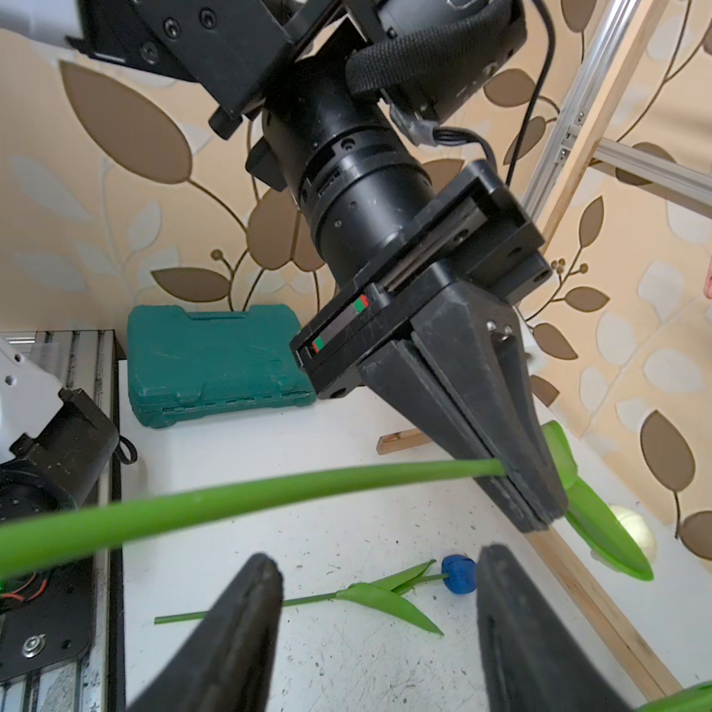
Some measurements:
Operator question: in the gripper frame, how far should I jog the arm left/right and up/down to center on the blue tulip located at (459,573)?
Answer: Shift 9.2 centimeters to the right and 30.5 centimeters down.
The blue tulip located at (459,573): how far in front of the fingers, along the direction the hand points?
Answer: 22.0 centimeters more.
